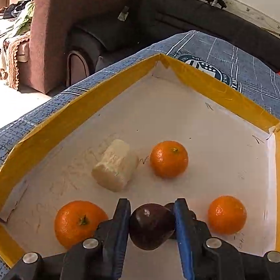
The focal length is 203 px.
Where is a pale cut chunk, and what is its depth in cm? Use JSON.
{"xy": [115, 165], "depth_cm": 15.2}
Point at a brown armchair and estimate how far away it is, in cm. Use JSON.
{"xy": [73, 19], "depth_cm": 102.0}
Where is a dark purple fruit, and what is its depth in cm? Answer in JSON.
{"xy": [150, 228], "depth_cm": 10.6}
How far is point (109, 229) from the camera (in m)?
0.09
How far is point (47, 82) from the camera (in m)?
1.23
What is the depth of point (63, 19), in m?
0.96
